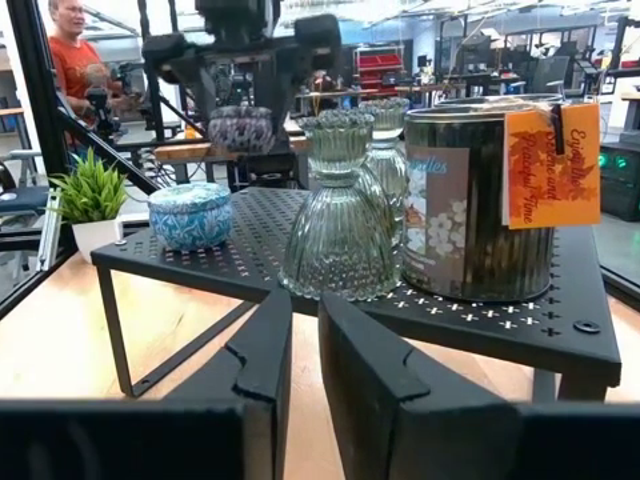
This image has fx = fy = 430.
Can the hand, opened 50 mm, get around the orange tag? Yes.
How far off is the orange tag from whoever took this picture, in mm? No need to be exact. Number only. 182
